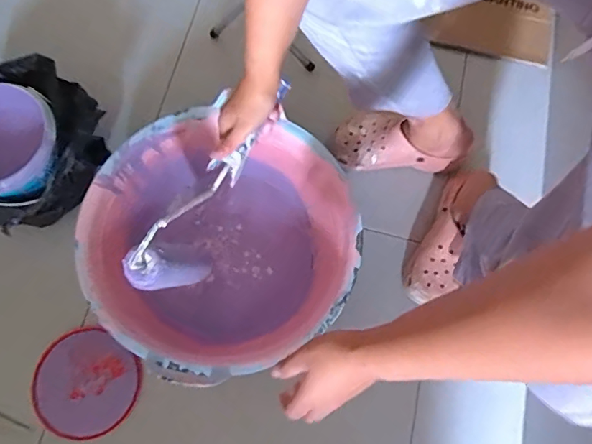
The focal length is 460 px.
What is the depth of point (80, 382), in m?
0.755
